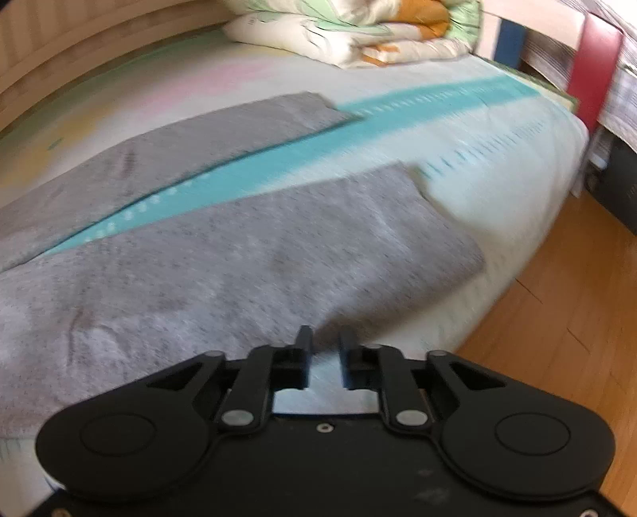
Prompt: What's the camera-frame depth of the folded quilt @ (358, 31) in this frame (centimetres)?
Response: 45.2 centimetres

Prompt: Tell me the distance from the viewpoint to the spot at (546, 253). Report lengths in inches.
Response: 26.7 inches

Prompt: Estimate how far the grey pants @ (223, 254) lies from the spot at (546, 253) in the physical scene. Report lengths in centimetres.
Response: 84.2 centimetres

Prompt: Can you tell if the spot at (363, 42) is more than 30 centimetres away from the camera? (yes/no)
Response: Yes

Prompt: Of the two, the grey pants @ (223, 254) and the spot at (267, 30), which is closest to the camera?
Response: The grey pants @ (223, 254)

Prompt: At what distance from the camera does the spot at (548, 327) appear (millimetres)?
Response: 546 millimetres

